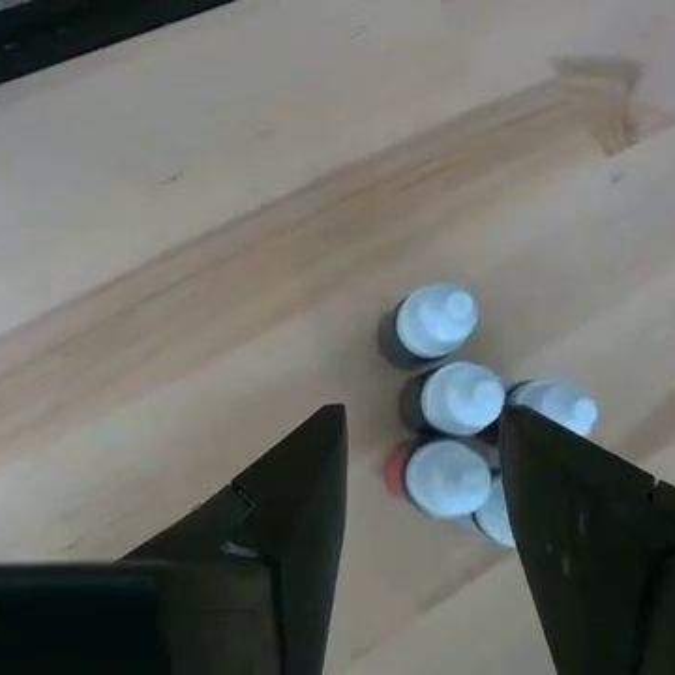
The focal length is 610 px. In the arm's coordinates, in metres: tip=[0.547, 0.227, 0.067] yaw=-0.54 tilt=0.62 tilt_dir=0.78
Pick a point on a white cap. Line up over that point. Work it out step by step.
White cap: pixel (437, 312)
Going straight down, the gripper lands at: (371, 455)
Error right in the image: about 0.008 m
Error up in the image: about 0.030 m
Image right, in the arm's axes = (cos(yaw), sin(yaw)) = (cos(-0.54), sin(-0.54)) = (0.858, -0.514)
Image up, in the arm's axes = (-sin(yaw), cos(yaw)) = (0.514, 0.858)
Move = error right * image right + error up * image up = 0.008 * (0.858, -0.514) + 0.030 * (0.514, 0.858) = (0.022, 0.022) m
Goal = tip + move = (0.547, 0.227) + (0.022, 0.022) = (0.569, 0.249) m
Distance to move = sqrt(0.022^2 + 0.022^2) = 0.031 m
Lined up before the move (within 0.02 m)? 0.031 >= 0.02, so no
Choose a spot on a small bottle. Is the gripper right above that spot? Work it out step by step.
Small bottle: pixel (437, 469)
Going straight down, the gripper lands at: (371, 455)
Error right in the image: about 0.009 m
Error up in the image: about -0.004 m
Image right, in the arm's axes = (cos(yaw), sin(yaw)) = (cos(-0.54), sin(-0.54)) = (0.858, -0.514)
Image up, in the arm's axes = (-sin(yaw), cos(yaw)) = (0.514, 0.858)
Move = error right * image right + error up * image up = 0.009 * (0.858, -0.514) + (-0.004) * (0.514, 0.858) = (0.006, -0.008) m
Goal = tip + move = (0.547, 0.227) + (0.006, -0.008) = (0.553, 0.219) m
Distance to move = sqrt(0.006^2 + (-0.008)^2) = 0.010 m
Lined up (within 0.02 m)? 0.010 < 0.02, so yes
